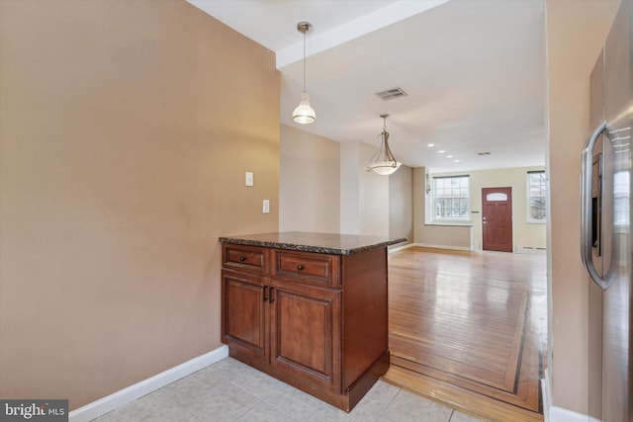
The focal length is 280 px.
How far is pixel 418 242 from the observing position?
921 cm

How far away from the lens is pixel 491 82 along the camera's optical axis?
299 centimetres

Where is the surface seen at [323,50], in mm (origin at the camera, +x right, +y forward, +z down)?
(63, 2402, -1351)

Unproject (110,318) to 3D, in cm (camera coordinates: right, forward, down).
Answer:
(-117, 161, 61)

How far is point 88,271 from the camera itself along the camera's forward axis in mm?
1537

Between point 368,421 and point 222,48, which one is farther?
point 222,48

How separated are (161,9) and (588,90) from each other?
2482mm

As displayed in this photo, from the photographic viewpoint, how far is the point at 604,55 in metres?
1.11

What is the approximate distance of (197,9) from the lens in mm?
2033

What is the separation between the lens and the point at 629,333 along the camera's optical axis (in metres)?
0.80

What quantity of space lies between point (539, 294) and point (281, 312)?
4.00m

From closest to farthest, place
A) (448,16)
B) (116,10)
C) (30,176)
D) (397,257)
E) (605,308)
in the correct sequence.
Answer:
(605,308) → (30,176) → (116,10) → (448,16) → (397,257)

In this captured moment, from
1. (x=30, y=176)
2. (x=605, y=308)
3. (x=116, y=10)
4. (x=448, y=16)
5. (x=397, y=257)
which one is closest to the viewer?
(x=605, y=308)

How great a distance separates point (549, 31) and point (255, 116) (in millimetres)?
1977

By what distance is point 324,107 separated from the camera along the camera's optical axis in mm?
3742

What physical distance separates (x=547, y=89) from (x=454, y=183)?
30.1 ft

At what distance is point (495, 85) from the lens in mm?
3059

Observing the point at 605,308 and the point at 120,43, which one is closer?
the point at 605,308

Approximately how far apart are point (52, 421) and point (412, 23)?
315 centimetres

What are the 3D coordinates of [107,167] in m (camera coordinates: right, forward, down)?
(-1.18, 1.60, -0.24)

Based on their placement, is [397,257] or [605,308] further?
[397,257]

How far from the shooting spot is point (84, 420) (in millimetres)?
1490

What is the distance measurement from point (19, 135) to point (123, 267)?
799mm
